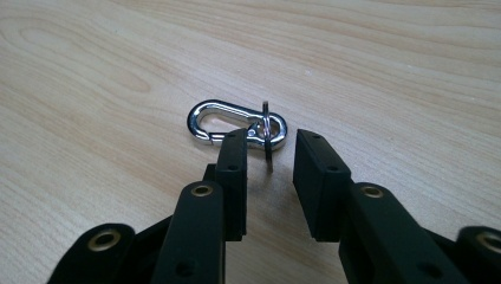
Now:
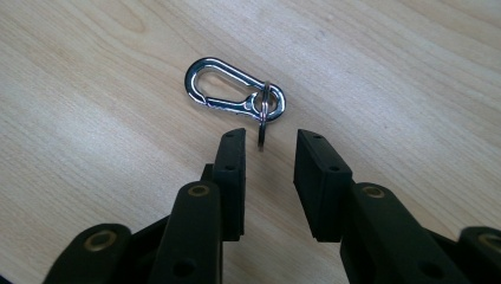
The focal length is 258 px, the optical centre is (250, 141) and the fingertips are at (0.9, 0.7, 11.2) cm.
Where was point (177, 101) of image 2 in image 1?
[181, 143]
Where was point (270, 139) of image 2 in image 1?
[276, 166]
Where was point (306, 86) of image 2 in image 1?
[304, 114]
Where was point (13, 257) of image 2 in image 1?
out of view
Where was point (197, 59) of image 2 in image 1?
[198, 103]
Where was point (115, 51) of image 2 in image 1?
[122, 109]
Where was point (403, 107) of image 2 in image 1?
[402, 118]
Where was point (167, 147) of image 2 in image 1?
[171, 189]
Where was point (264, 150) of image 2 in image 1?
[271, 177]
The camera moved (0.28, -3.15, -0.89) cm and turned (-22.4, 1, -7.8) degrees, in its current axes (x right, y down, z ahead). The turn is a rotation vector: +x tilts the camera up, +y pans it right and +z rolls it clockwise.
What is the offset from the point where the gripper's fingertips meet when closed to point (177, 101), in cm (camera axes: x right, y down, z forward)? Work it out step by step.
In image 1: (181, 143)
Lens distortion: small
Corrected for the turn = (181, 143) rotated by (22.4, -1, 7.8) degrees = (178, 26)
Disparity in y = 26 − 101 = -75 px
Pixels from centre = 26 − 141 = -115 px
Depth = (focal length × move down − pixels from centre × move ahead) ÷ disparity = (258 × (-3.15) − (-115) × (-0.89)) ÷ (-75) = (-812.7 − 102.35) ÷ (-75) = -915.05 ÷ (-75) = 12.2 cm
Right of the camera = (x − centre x) × depth ÷ focal length = (177 − 250) × 12.2 ÷ 258 = -3.5 cm
Down from the camera = (y − centre y) × depth ÷ focal length = (101 − 141) × 12.2 ÷ 258 = -1.9 cm
From the fingertips = (right, down, depth) − fingertips = (-3.5, -1.9, 12.2) − (0.9, 0.7, 11.2) = (-4.4, -2.6, 1.0) cm
Would the fingertips close on that exact spot? no
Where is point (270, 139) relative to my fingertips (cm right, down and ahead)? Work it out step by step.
In image 1: (276, 166)
Lens distortion: small
Corrected for the turn = (276, 166) rotated by (22.4, -1, 7.8) degrees = (276, 66)
Disparity in y = 66 − 139 = -73 px
Pixels from centre = 66 − 141 = -75 px
Depth = (focal length × move down − pixels from centre × move ahead) ÷ disparity = (258 × (-3.15) − (-75) × (-0.89)) ÷ (-73) = (-812.7 − 66.75) ÷ (-73) = -879.45 ÷ (-73) = 12.0 cm
Right of the camera = (x − centre x) × depth ÷ focal length = (270 − 250) × 12.0 ÷ 258 = 0.9 cm
Down from the camera = (y − centre y) × depth ÷ focal length = (139 − 141) × 12.0 ÷ 258 = -0.1 cm
From the fingertips = (right, down, depth) − fingertips = (0.9, -0.1, 12.0) − (0.9, 0.7, 11.2) = (0.0, -0.8, 0.8) cm
Would the fingertips close on that exact spot? maybe
